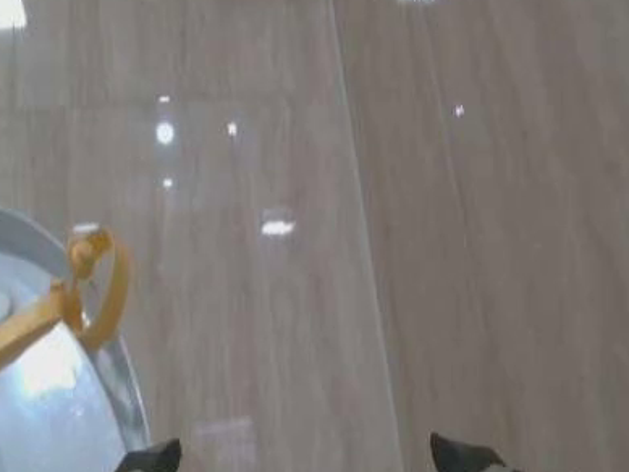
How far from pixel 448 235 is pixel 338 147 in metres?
0.264

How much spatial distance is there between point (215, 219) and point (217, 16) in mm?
255

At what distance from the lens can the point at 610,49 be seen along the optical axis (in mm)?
366

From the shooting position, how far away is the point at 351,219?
0.778 meters

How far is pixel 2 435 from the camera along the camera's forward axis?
1.087 feet

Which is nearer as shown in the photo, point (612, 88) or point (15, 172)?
point (612, 88)

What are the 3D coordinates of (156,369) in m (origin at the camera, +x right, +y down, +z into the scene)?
(-0.206, 0.130, 0.658)

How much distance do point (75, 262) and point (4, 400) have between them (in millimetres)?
89

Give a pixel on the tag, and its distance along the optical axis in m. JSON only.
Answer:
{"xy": [46, 316], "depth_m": 0.374}

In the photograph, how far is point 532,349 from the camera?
459 mm

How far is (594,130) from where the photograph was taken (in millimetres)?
382

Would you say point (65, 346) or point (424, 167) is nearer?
point (65, 346)

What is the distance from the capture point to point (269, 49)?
0.836 metres

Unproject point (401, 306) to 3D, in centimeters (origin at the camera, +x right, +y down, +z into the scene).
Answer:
(12.0, 7.5, 73.3)

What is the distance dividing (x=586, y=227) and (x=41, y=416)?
15.81 inches

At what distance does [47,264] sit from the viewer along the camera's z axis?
42.4cm

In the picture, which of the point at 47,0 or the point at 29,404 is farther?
the point at 47,0

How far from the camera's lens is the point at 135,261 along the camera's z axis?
0.701 meters
